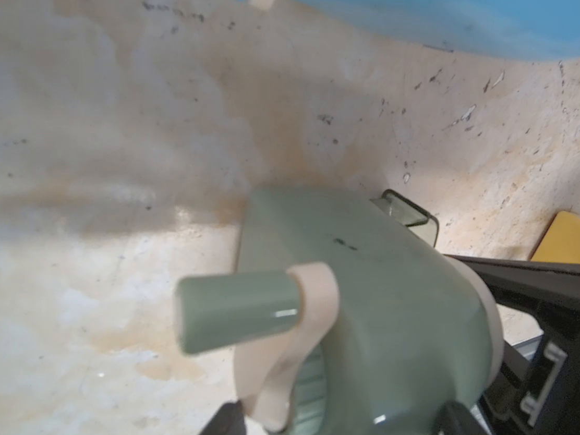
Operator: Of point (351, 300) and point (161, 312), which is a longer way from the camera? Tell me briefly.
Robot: Of point (351, 300) and point (161, 312), the one with the larger depth is point (161, 312).
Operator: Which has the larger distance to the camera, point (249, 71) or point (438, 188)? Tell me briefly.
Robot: Between point (249, 71) and point (438, 188), the one lying at greater depth is point (438, 188).
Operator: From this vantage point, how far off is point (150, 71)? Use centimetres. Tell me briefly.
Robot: Point (150, 71) lies at roughly 10.2 cm from the camera.
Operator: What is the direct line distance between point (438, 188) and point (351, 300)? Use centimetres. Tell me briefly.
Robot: In the real scene, point (438, 188) and point (351, 300) are separated by 11.5 cm, point to point.
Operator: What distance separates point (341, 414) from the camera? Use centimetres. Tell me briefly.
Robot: Point (341, 414) lies at roughly 7.8 cm from the camera.
